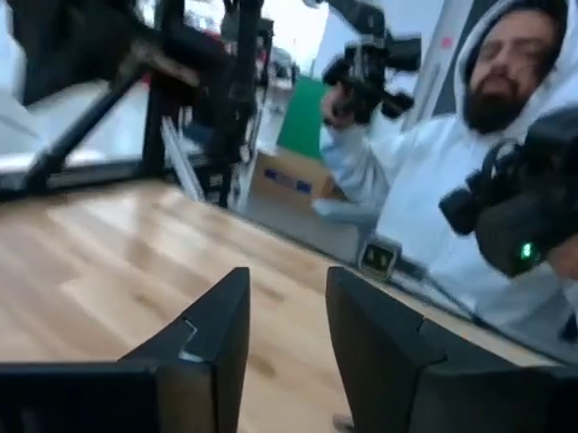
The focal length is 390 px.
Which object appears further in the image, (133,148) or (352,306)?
(133,148)

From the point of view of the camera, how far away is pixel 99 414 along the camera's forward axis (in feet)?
0.11

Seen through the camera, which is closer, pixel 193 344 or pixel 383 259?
pixel 193 344

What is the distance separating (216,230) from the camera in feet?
1.87

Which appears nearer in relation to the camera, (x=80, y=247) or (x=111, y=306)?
(x=111, y=306)

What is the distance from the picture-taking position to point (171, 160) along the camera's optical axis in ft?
2.25

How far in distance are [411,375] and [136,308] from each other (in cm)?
35.0

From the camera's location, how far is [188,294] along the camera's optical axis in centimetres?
40.6

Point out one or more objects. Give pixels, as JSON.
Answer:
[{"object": "white hoodie", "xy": [429, 231]}]

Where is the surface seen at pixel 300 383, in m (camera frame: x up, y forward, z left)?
(-0.142, 0.331, -0.009)

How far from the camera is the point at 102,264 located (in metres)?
0.42

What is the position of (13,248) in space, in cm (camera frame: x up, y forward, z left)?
(-3.5, 40.1, 30.0)

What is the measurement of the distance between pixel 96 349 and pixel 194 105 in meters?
0.22

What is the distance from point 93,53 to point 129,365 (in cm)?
29.3

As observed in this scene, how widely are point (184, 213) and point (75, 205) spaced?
0.16 metres

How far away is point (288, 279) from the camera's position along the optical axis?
0.49m

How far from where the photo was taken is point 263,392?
31.0 centimetres

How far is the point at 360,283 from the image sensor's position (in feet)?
0.31
